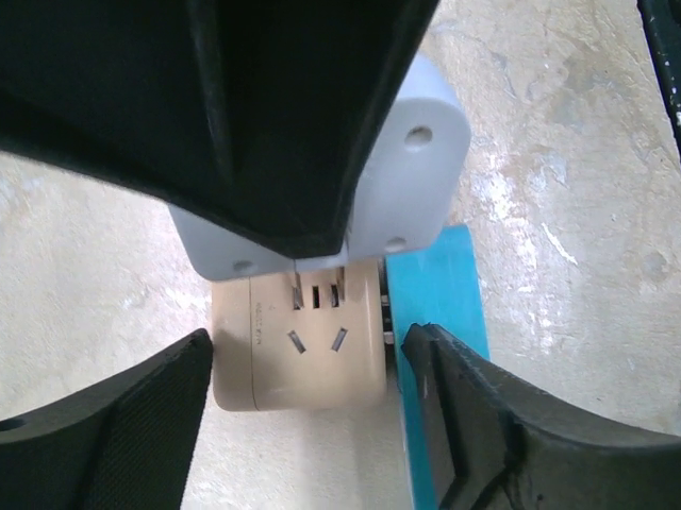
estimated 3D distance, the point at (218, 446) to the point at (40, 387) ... 9 centimetres
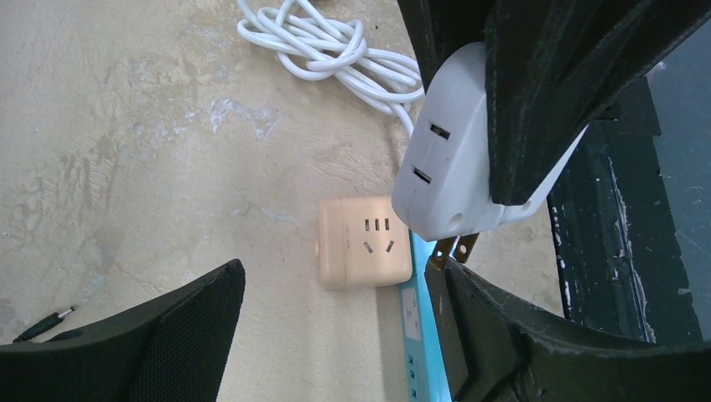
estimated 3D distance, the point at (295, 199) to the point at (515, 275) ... 19 centimetres
